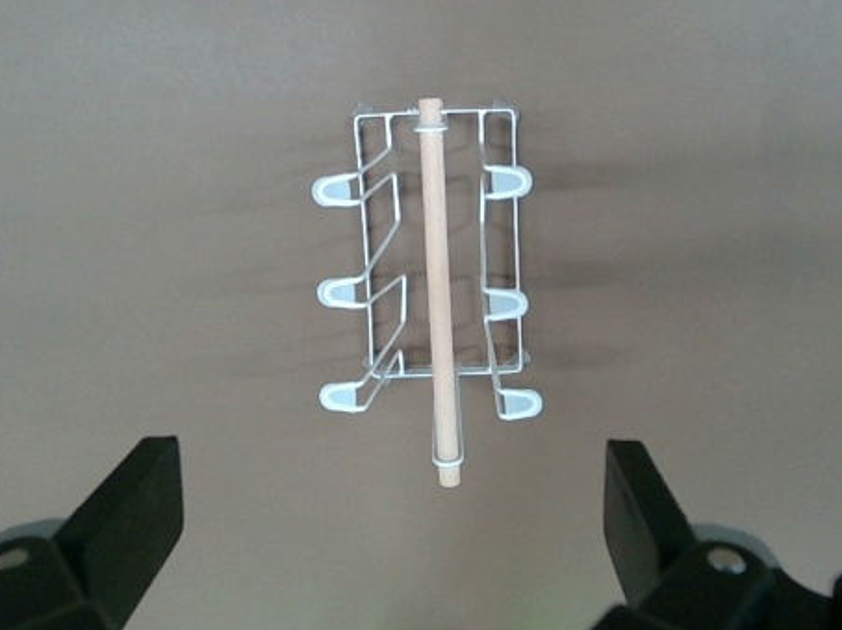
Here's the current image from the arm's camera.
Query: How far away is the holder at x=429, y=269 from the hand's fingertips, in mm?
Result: About 278 mm
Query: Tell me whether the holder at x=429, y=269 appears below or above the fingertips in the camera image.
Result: Above
